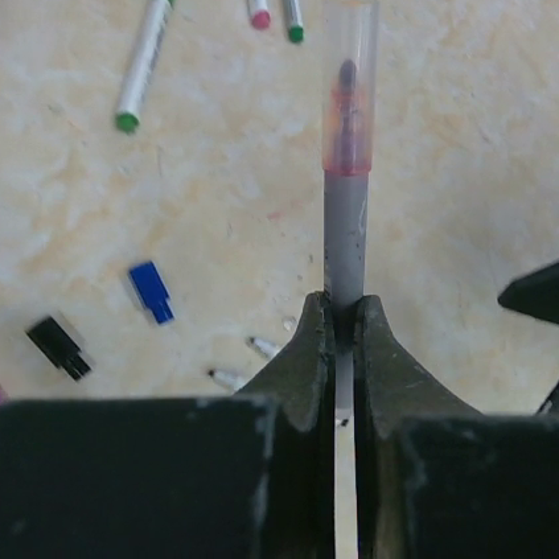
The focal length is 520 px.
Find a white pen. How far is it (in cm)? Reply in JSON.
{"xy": [258, 11], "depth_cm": 34.7}
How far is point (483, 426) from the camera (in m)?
0.034
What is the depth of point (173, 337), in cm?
27.6
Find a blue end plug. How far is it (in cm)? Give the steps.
Pixel: (144, 275)
Edge pixels: (138, 264), (166, 321)
Size in pixels = √((166 - 138)² + (321 - 264)²) = 64 px
Real size ≈ 3.3 cm
Depth = focal length · real size / size in pixels = 520 · 3.3 / 64 = 26.8 cm
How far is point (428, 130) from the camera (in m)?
0.401
